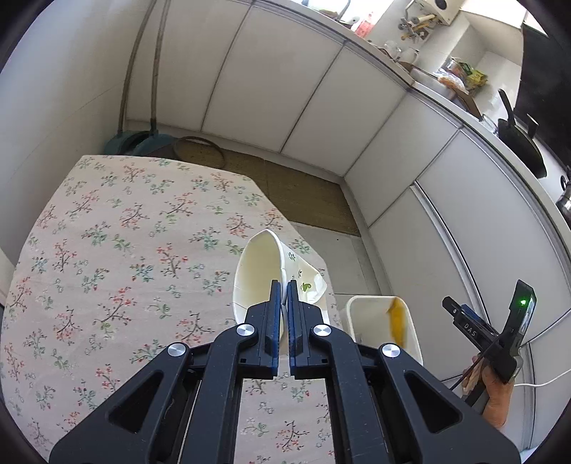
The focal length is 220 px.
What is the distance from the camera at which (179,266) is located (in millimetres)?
320

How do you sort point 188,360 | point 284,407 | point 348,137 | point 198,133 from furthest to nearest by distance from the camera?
point 348,137, point 198,133, point 284,407, point 188,360

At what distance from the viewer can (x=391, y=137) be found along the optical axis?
2.974 ft

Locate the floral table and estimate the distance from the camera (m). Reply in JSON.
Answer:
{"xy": [117, 250], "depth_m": 0.277}

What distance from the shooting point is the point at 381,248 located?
89.0 centimetres

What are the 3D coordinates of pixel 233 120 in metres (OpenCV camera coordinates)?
(-0.232, -0.505, 0.880)

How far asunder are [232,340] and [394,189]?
0.967 meters

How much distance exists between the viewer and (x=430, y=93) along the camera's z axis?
0.655 m

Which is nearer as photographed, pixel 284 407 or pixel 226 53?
pixel 284 407

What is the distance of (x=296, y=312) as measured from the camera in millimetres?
94

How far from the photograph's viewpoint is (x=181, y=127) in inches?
33.35

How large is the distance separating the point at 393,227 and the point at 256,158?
2.403ft

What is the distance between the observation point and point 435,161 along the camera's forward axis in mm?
676

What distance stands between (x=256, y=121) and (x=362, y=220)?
70.5 centimetres

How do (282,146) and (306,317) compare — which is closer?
(306,317)

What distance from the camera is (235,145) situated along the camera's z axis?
0.985m

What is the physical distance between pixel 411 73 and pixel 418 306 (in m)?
1.128

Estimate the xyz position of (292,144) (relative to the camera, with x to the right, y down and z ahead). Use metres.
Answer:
(0.033, -0.437, 1.023)

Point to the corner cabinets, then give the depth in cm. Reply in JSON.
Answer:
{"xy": [321, 107], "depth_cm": 87.4}
